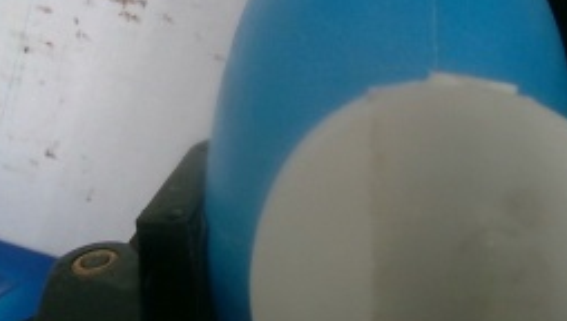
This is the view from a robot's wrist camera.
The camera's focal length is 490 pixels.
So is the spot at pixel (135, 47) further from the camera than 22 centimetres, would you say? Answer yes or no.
yes
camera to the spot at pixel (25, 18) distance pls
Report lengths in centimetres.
35.3 centimetres
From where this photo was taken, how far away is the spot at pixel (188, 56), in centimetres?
34.9 centimetres
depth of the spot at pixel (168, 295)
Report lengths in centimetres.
8.0 centimetres
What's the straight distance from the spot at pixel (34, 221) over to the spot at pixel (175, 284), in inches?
13.6 inches
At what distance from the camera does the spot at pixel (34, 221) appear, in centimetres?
38.1 centimetres
